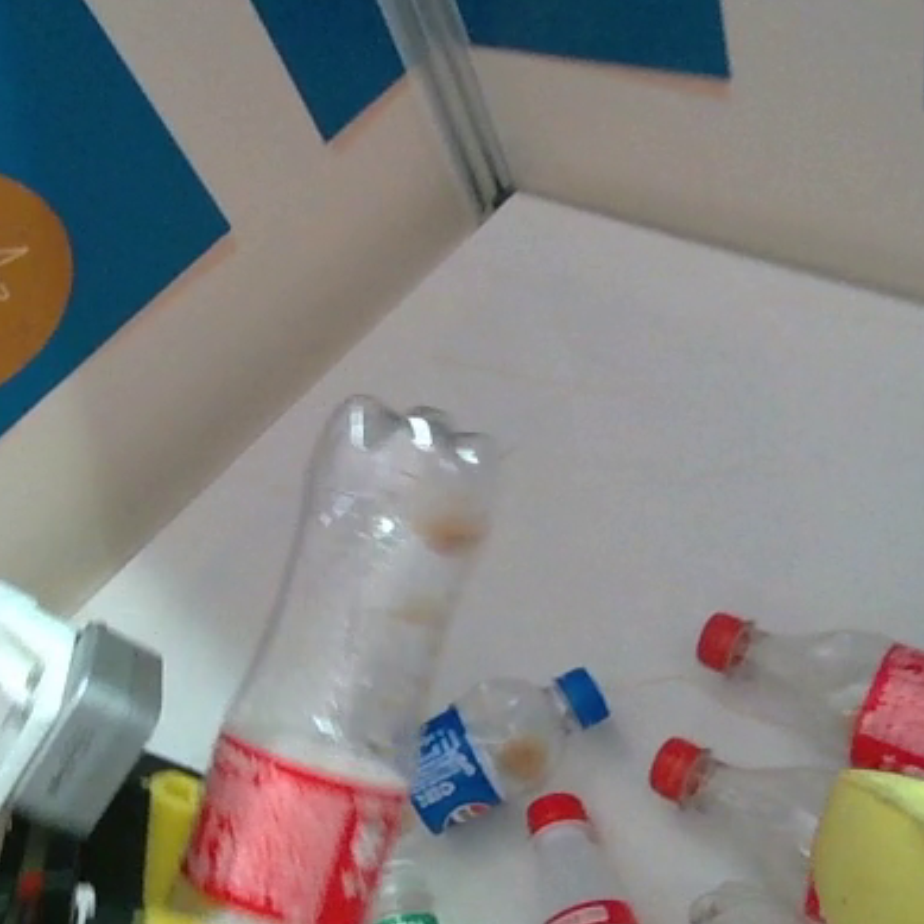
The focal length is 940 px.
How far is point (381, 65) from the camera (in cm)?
77.7
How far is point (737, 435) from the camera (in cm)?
58.8
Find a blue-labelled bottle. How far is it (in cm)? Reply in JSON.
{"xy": [490, 749], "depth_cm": 47.4}
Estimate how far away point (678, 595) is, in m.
0.540
